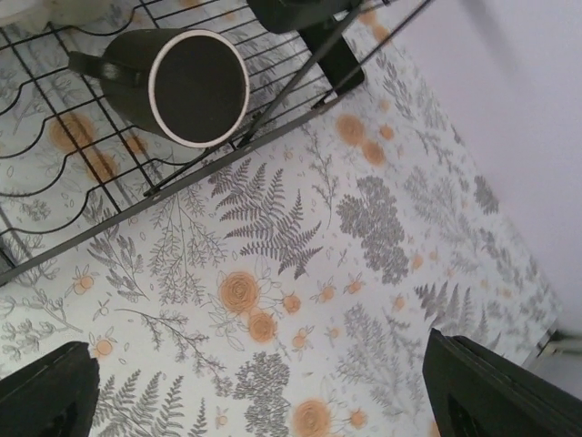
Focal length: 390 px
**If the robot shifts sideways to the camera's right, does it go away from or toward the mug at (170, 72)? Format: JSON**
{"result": "away from"}

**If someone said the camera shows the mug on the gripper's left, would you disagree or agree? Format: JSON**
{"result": "agree"}

